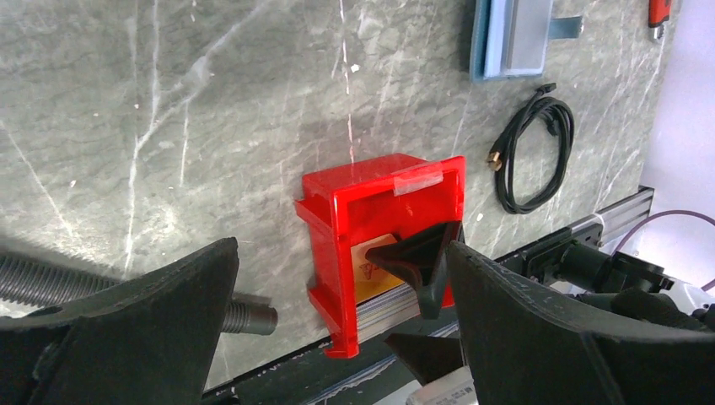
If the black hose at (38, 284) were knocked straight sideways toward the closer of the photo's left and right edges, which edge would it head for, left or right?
left
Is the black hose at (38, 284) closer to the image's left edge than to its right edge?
yes
